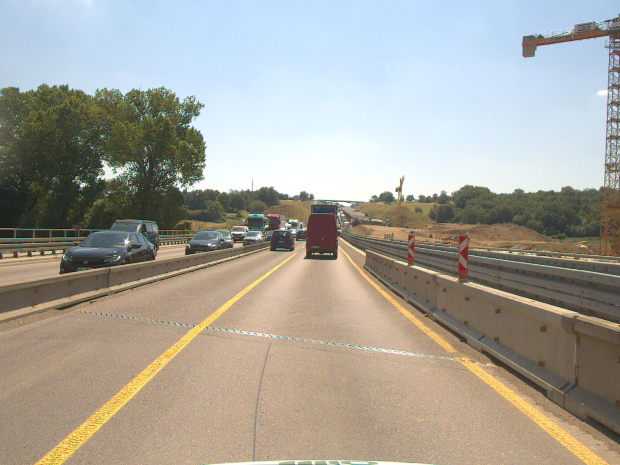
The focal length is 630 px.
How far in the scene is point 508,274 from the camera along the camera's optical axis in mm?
11163

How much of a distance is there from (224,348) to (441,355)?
2.80 meters

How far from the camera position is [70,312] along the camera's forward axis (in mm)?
11169

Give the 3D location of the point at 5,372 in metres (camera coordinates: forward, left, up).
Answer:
(6.47, 3.18, -1.39)

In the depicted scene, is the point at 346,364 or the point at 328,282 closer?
the point at 346,364

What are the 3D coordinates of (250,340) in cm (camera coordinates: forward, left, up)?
(882, 84, -145)

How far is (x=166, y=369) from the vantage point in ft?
22.4

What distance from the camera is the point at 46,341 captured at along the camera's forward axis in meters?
8.19

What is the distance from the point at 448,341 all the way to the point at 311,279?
1175 cm

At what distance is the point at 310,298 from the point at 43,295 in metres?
6.16

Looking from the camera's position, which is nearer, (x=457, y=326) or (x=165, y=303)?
(x=457, y=326)

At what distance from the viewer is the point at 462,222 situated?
9.94 meters

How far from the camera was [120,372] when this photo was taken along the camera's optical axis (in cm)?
664

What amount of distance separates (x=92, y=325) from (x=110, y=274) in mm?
4680

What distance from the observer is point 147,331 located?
30.0 feet

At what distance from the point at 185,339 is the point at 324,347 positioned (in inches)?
76.9

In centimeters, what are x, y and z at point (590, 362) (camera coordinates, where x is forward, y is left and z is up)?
(553, -245, -108)

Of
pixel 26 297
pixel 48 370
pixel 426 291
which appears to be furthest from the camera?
pixel 426 291

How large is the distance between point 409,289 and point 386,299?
0.65 meters

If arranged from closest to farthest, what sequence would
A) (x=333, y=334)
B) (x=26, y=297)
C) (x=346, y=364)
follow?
(x=346, y=364)
(x=333, y=334)
(x=26, y=297)

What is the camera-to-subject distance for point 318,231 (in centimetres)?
3737

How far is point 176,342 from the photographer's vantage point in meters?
8.44

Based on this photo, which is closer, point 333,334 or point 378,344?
point 378,344
